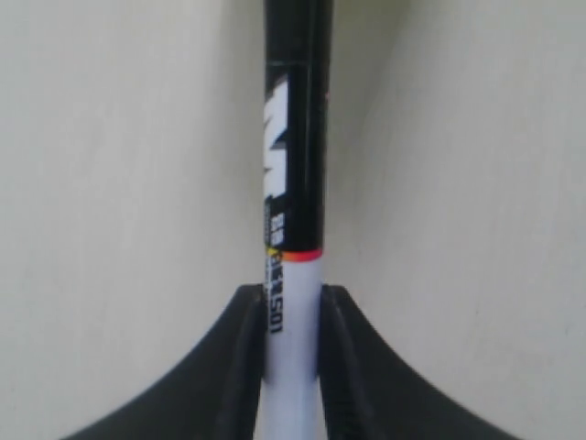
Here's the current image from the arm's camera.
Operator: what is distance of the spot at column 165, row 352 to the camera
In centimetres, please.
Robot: Approximately 17.8 cm
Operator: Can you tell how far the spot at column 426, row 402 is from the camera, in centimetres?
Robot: Approximately 6.8 cm
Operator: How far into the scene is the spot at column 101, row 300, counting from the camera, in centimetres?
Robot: Approximately 17.8 cm
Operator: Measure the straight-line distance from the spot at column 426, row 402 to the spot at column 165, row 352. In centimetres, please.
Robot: Approximately 13.3 cm
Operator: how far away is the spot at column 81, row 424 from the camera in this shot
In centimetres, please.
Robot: Approximately 19.4 cm
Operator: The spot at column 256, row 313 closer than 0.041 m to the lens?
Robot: No
